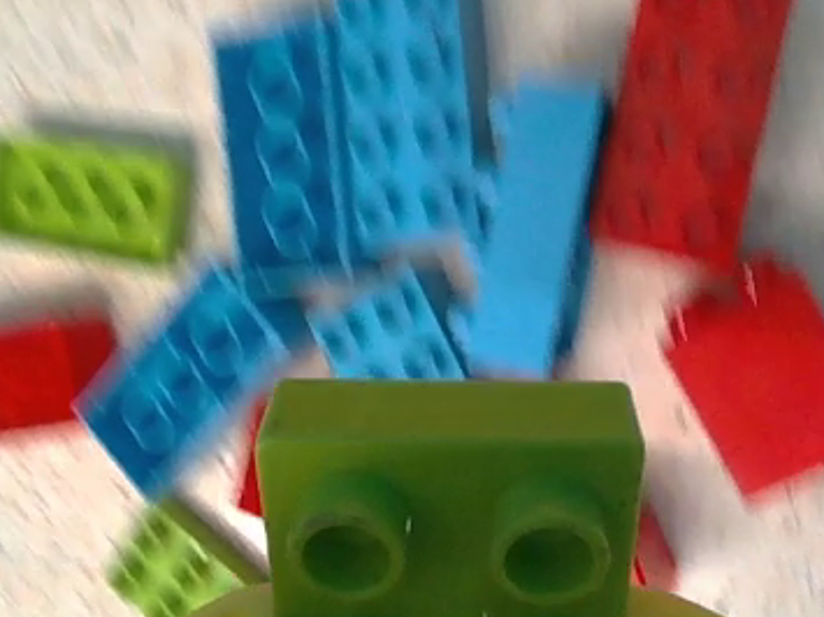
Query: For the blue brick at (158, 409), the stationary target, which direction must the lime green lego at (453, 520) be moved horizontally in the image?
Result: left
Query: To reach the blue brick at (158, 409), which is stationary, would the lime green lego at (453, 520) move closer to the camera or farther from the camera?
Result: farther
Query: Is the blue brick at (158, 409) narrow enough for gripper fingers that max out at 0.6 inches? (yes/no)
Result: no
